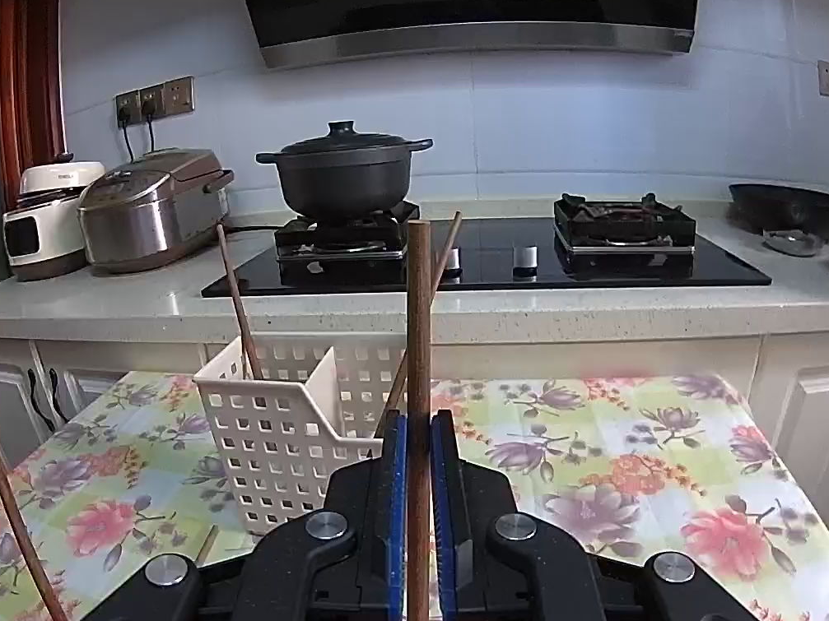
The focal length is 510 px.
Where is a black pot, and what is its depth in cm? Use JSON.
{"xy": [347, 173], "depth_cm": 75.7}
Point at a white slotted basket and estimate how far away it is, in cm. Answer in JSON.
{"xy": [292, 425], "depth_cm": 32.4}
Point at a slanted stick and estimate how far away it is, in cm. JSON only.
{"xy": [246, 335], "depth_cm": 38.3}
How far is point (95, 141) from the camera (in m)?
1.183
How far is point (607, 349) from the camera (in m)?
0.561
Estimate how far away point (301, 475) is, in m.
0.334
